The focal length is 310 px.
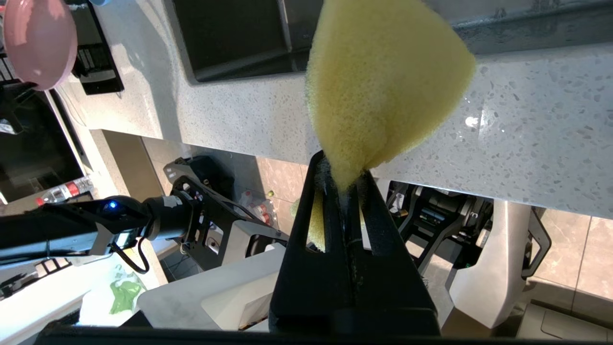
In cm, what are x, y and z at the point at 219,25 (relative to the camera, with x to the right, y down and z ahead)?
(-14.4, -24.1, 49.7)

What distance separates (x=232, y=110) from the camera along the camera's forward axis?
16.38 inches

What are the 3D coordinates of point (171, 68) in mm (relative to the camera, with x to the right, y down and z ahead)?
(-216, -168, 486)

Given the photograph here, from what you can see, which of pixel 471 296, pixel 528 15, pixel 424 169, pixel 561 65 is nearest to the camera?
pixel 561 65

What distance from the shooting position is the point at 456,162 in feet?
0.78

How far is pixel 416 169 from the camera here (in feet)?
0.87

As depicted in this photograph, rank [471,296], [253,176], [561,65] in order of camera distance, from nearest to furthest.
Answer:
[561,65] → [471,296] → [253,176]

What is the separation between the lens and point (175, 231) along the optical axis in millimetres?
619

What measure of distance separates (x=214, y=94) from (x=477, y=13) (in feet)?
1.15

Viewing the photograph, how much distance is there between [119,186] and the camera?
115.2cm

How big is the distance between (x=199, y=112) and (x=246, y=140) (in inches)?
4.46

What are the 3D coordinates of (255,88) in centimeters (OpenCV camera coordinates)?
(-6.2, -10.2, 36.6)

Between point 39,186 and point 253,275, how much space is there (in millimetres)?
1207

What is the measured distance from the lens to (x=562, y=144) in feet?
0.62

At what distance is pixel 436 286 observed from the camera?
1251 millimetres

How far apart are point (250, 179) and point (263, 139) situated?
1.79 metres

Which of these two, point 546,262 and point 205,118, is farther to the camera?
point 546,262

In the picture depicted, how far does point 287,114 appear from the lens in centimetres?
34.7

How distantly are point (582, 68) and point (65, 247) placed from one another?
61.2 cm

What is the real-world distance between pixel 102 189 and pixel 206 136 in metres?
1.02

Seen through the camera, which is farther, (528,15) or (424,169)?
(528,15)

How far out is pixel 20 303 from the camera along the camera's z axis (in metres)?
2.47

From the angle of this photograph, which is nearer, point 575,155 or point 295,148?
point 575,155
